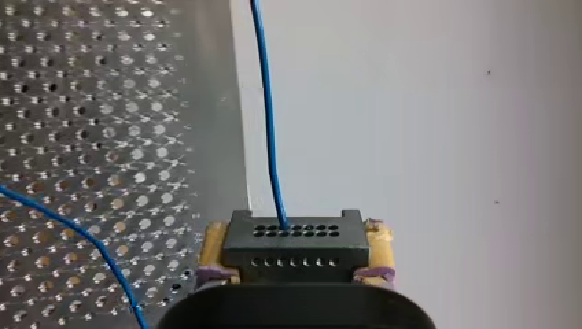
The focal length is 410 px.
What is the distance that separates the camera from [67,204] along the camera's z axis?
34.1 cm

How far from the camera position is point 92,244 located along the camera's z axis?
1.138 ft

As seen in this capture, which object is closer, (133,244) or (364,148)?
(133,244)

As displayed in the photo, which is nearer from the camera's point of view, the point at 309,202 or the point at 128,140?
the point at 128,140

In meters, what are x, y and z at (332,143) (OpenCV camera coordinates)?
(0.041, -0.033, 0.417)

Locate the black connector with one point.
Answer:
(295, 240)

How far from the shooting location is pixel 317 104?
41.2 centimetres

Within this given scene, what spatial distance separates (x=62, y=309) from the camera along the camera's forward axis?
34.1cm

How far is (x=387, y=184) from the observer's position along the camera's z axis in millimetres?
440

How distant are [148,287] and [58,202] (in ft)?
0.337

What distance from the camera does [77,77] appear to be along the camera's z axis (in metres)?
0.340

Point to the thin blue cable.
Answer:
[269, 117]

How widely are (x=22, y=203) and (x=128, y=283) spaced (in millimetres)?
105

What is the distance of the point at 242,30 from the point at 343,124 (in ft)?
0.439

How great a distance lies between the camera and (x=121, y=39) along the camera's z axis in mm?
352

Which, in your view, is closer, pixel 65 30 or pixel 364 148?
pixel 65 30

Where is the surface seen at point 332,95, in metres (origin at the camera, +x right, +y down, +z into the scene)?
(0.041, -0.082, 0.417)

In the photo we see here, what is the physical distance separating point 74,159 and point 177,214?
0.094 m

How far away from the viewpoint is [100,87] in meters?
0.346
